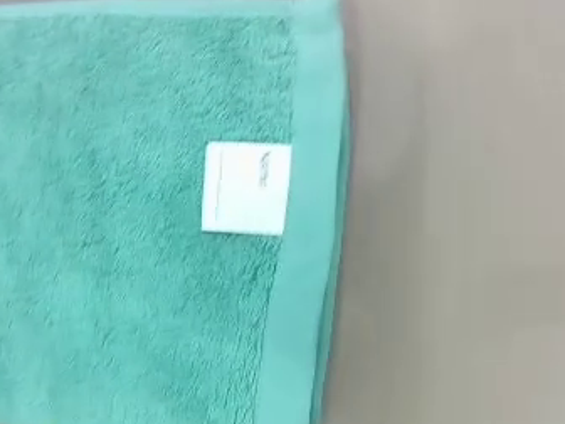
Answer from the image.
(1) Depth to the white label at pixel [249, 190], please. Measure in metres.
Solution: Roughly 0.221 m.
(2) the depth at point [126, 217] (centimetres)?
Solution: The camera is 22.8 cm from point [126, 217].
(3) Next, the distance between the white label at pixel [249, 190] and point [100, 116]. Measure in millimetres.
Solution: I'd say 67 mm.
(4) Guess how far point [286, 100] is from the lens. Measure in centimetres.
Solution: The depth is 22.0 cm.
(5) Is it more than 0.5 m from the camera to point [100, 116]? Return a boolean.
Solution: False
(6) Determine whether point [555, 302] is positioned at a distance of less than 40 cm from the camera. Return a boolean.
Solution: True
